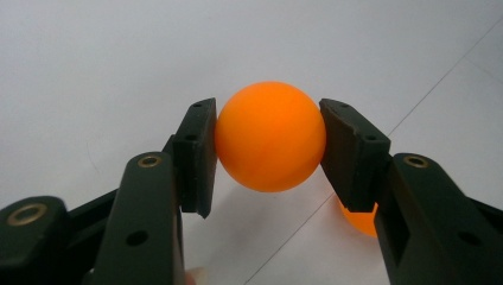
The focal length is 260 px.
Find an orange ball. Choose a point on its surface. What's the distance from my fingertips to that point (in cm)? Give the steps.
Where the fingertips would meet: pixel (262, 131), depth ~ 10.8 cm
Orange ball: pixel (271, 135), depth ~ 8.3 cm
Ahead = object depth - fingertip depth = 8.3 - 10.8 = -2.5 cm
Right of the fingertips ~ 0.2 cm
Down from the fingertips ~ 0.2 cm
Straight-line distance = sqrt(ahead**2 + right**2 + down**2) = sqrt((-2.5)**2 + 0.2**2 + 0.2**2) = 2.5 cm
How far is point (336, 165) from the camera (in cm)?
9.5
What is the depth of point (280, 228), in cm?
14.1
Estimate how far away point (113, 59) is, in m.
0.180
